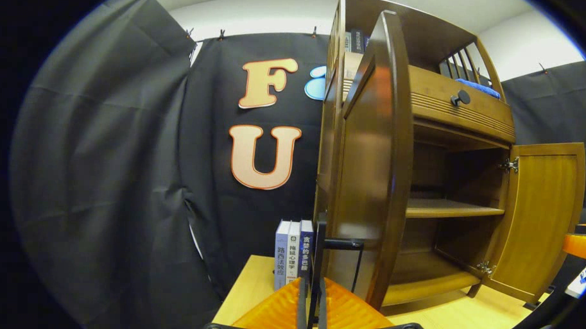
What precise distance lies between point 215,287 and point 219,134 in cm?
27.8

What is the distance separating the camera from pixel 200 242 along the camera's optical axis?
10.55 inches

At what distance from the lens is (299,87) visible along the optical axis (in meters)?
0.276

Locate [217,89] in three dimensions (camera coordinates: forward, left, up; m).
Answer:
(0.280, 0.117, 0.130)

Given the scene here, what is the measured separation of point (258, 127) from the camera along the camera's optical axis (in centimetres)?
27.4

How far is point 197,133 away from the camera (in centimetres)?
27.6

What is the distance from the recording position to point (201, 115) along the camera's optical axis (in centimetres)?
27.7

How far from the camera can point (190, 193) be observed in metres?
0.271

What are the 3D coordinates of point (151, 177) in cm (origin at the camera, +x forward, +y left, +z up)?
(25.1, 20.9, -1.7)

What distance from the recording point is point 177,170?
0.883 feet

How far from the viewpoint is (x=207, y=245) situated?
0.880ft

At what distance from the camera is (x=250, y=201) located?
0.269m

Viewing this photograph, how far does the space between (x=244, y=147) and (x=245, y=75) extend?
0.416 ft

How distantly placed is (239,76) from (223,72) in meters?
0.031

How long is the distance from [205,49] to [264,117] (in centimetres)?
19.6

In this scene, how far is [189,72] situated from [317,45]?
215 mm

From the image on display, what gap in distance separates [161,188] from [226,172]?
107 millimetres

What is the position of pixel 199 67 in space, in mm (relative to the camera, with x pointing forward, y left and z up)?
(279, 157, 183)
